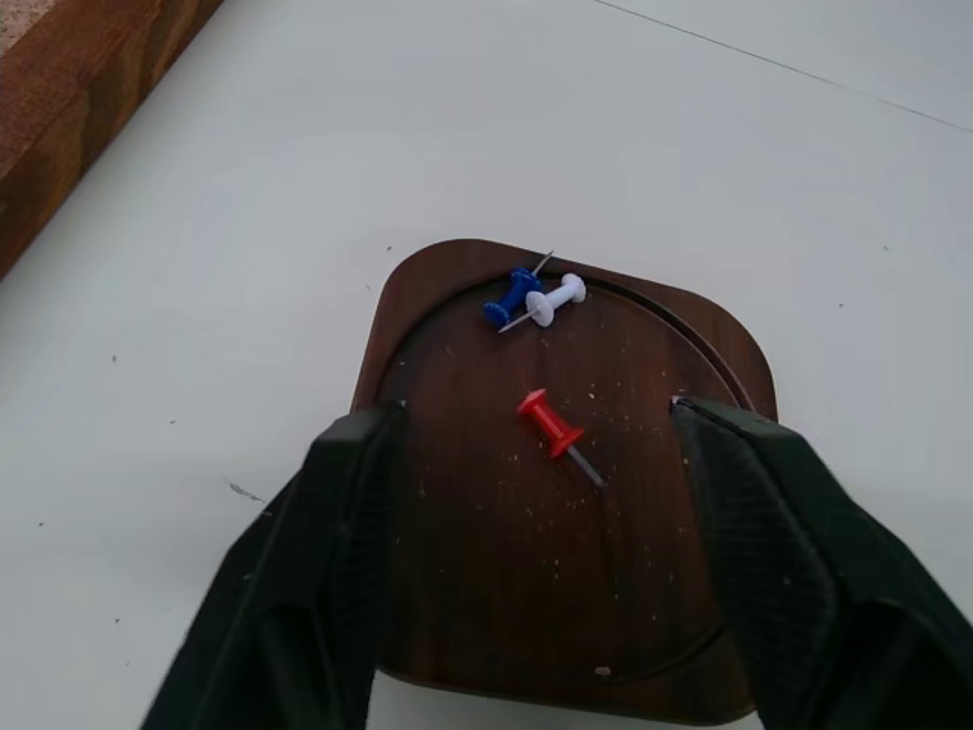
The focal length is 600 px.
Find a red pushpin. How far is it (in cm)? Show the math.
Pixel: (551, 426)
Endpoints: (524, 400), (601, 476)
Size in the image = sqrt((601 - 524)**2 + (476 - 400)**2) = 108 px
True size ~ 2.3 cm
Depth = focal length * true size / size in the image = 600 * 2.3 / 108 = 12.8 cm
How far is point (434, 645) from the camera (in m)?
0.105
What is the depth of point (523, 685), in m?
0.106
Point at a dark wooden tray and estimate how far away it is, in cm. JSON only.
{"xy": [517, 595], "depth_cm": 11.3}
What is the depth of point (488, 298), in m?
0.142
